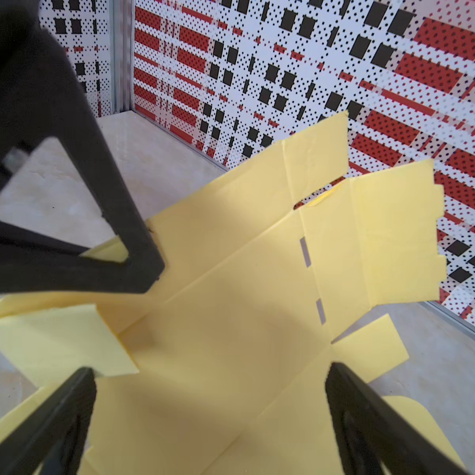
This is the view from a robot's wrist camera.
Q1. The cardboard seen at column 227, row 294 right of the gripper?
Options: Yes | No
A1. Yes

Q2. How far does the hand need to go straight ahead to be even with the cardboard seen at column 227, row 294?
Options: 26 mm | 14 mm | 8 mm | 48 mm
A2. 48 mm

